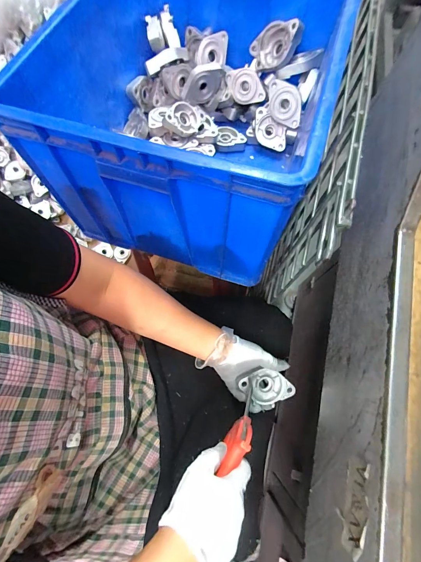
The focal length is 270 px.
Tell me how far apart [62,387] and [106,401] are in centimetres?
13.7

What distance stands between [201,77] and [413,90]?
420mm

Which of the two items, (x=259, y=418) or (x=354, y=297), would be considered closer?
(x=354, y=297)

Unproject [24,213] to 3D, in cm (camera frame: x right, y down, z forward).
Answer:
(-19.6, -6.8, 28.0)

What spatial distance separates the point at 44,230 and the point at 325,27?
2.232 ft

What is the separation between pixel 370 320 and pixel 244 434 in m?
0.206

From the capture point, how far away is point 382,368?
10.49 inches

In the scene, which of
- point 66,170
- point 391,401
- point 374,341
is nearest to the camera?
point 391,401

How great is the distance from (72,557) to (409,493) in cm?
44.9

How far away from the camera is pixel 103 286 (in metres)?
0.356

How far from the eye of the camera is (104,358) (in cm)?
38.5

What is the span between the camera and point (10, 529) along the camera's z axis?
7.84 inches

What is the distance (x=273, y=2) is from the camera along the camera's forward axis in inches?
23.36

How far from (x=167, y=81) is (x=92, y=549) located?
0.875m

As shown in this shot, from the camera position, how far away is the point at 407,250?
0.300 metres

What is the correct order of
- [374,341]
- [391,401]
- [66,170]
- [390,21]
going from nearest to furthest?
[391,401], [374,341], [66,170], [390,21]

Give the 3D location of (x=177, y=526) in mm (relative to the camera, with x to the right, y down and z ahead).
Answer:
(-33, 240, 252)

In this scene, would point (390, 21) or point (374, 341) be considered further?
point (390, 21)

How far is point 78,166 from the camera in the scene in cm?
37.8

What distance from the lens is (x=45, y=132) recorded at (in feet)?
1.113

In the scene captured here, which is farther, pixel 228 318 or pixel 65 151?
pixel 228 318

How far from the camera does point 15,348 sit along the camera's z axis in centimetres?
19.8

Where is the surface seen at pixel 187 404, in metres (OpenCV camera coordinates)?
(-0.044, 0.225, 0.475)
